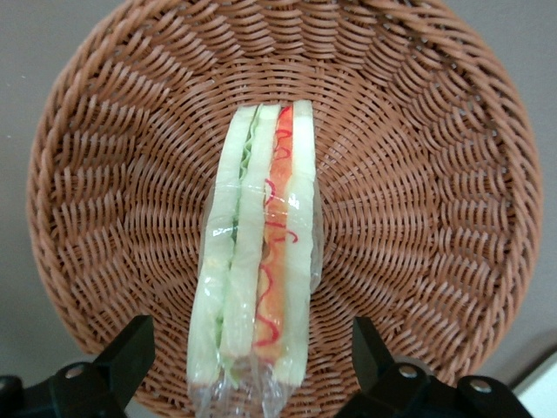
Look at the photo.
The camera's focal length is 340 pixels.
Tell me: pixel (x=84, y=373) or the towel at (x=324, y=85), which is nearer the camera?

I don't see any towel in this image.

Measure the straight-line distance from the sandwich at (x=257, y=260) to pixel (x=344, y=178). Report lengths in meters.

Pixel (x=344, y=178) lies at a distance from the sandwich at (x=257, y=260) of about 0.102 m.

